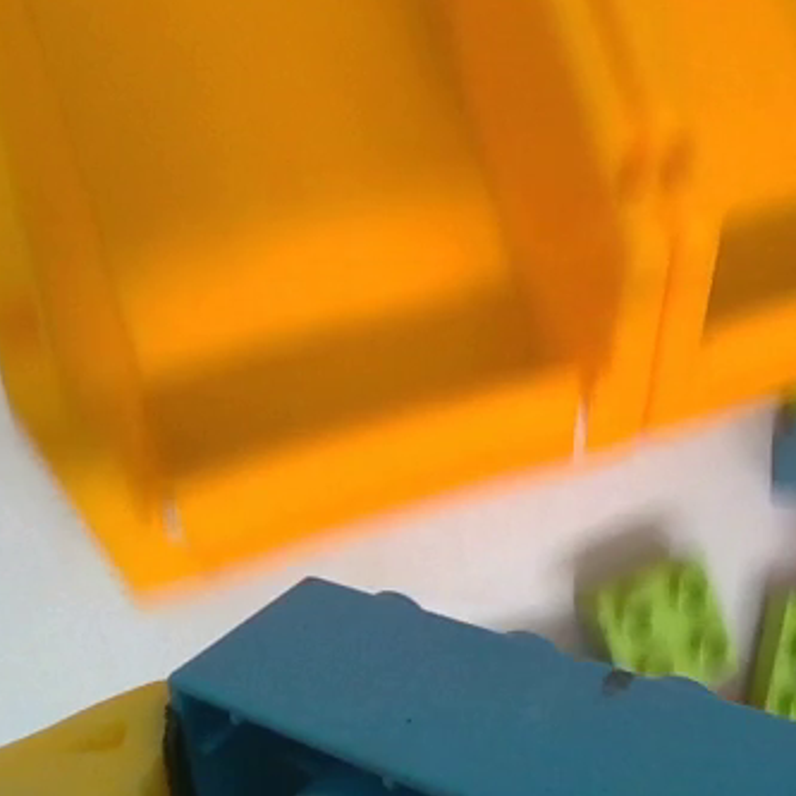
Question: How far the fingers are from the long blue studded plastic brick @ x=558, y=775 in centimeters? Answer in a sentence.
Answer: The fingertips are 2.6 centimetres from the long blue studded plastic brick @ x=558, y=775.

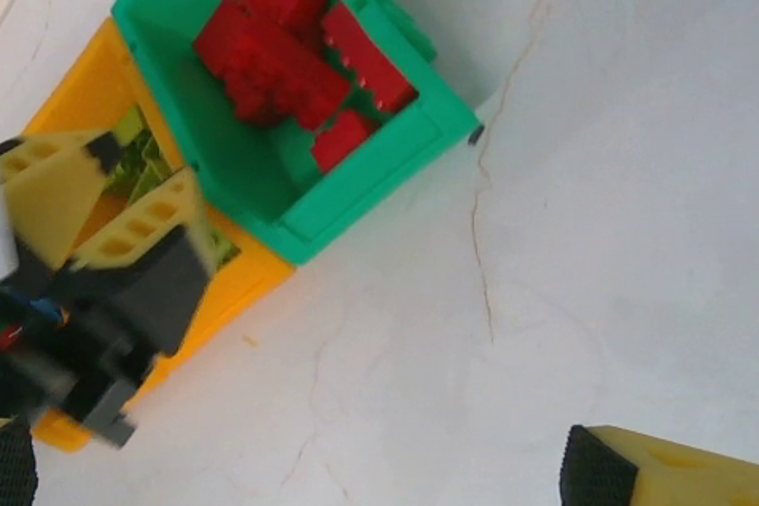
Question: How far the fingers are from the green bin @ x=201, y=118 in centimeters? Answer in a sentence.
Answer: The fingertips are 26.9 centimetres from the green bin @ x=201, y=118.

